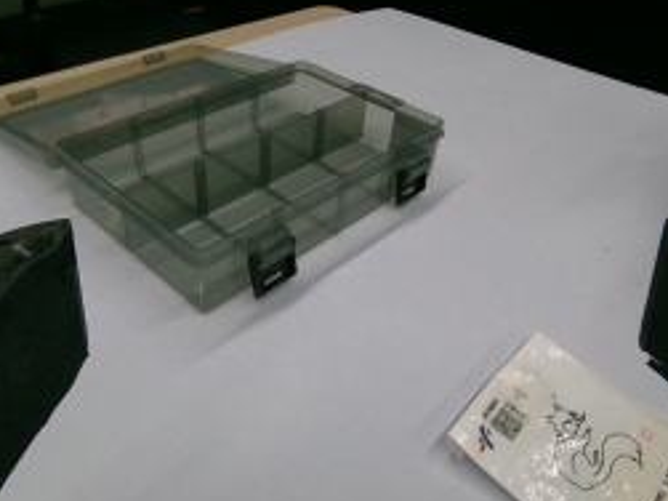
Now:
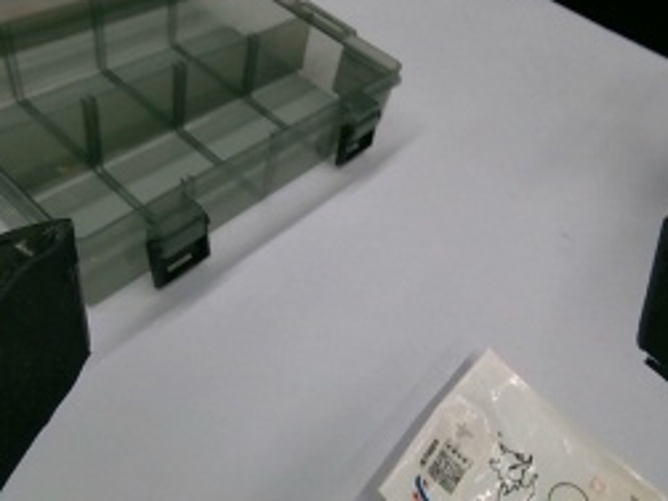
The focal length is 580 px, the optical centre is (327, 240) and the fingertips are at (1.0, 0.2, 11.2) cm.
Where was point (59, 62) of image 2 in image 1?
[171, 147]
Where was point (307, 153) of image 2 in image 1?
[370, 198]
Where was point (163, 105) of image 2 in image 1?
[253, 171]
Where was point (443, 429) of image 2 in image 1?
[502, 392]
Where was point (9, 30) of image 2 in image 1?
[137, 121]
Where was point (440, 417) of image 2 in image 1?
[498, 382]
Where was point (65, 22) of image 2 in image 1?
[176, 114]
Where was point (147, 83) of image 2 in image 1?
[240, 152]
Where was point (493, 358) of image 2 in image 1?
[543, 339]
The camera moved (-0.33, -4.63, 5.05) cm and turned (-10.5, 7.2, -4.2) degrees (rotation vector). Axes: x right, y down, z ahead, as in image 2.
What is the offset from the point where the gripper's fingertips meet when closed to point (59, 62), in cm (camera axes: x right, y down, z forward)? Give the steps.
Same point in image 1: (171, 147)
Lens distortion: small
With the camera's turn undone = (171, 147) rotated by (10.5, -7.2, 4.2) degrees = (91, 11)
Disparity in y = 11 - 62 = -51 px
Pixels from centre = 11 - 240 = -229 px
Depth = (focal length * move down - pixels from centre * move ahead) / disparity = (580 * (-4.63) - (-229) * 5.05) / (-51) = (-2685.4 - (-1156.45)) / (-51) = -1528.95 / (-51) = 30.0 cm
Right of the camera: about -14.0 cm
Down from the camera: about -9.3 cm
From the fingertips = (right, down, depth) - fingertips = (-14.0, -9.3, 30.0) - (1.0, 0.2, 11.2) = (-15.0, -9.5, 18.8) cm
Between the fingers? no
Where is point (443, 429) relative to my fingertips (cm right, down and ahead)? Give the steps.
Same point in image 1: (502, 392)
Lens distortion: small
With the camera's turn undone = (502, 392) rotated by (10.5, -7.2, 4.2) degrees = (414, 289)
Disparity in y = 289 - 429 = -140 px
Pixels from centre = 289 - 240 = 49 px
Depth = (focal length * move down - pixels from centre * move ahead) / disparity = (580 * (-4.63) - 49 * 5.05) / (-140) = (-2685.4 - 247.45) / (-140) = -2932.85 / (-140) = 20.9 cm
Right of the camera = (x - centre x) * depth / focal length = (443 - 327) * 20.9 / 580 = 4.2 cm
Down from the camera = (y - centre y) * depth / focal length = (429 - 240) * 20.9 / 580 = 6.8 cm
From the fingertips = (right, down, depth) - fingertips = (4.2, 6.8, 20.9) - (1.0, 0.2, 11.2) = (3.2, 6.6, 9.7) cm
Between the fingers? no
